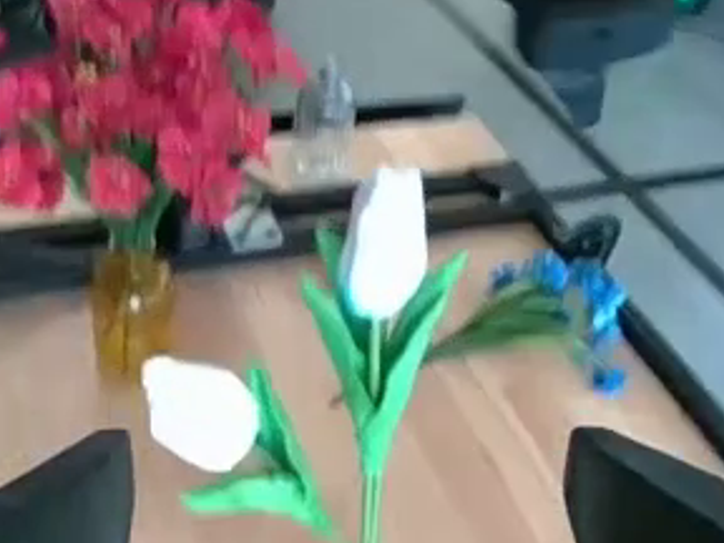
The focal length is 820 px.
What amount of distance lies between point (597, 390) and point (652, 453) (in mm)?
657

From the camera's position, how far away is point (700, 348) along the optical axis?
6.983ft

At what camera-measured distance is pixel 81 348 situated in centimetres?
65.8

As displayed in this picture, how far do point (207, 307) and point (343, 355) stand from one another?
0.40 meters

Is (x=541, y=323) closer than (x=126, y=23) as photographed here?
No

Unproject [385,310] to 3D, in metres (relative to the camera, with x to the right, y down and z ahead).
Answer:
(0.008, 0.016, 0.326)

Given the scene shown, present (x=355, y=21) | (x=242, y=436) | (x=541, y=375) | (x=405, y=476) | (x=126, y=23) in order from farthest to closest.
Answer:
(x=355, y=21)
(x=541, y=375)
(x=405, y=476)
(x=126, y=23)
(x=242, y=436)

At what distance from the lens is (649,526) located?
8.8 cm

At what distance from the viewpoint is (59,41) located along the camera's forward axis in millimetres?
430

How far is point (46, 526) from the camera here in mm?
76

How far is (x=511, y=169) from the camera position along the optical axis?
0.92 metres

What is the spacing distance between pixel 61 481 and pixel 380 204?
242 millimetres

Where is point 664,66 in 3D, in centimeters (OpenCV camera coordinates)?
(111.8, -75.8, 325.8)

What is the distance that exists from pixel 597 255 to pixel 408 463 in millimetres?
350

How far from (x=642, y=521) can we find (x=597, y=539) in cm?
1.1

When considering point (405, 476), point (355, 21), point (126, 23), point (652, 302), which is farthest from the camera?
point (355, 21)

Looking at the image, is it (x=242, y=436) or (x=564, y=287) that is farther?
(x=564, y=287)

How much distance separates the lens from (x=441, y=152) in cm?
94.8

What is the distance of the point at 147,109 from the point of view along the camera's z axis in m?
0.43

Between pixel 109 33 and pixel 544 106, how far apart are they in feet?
8.51

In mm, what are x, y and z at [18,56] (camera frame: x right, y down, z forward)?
(-191, -120, 444)

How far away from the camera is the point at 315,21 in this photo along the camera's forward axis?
305.9 cm
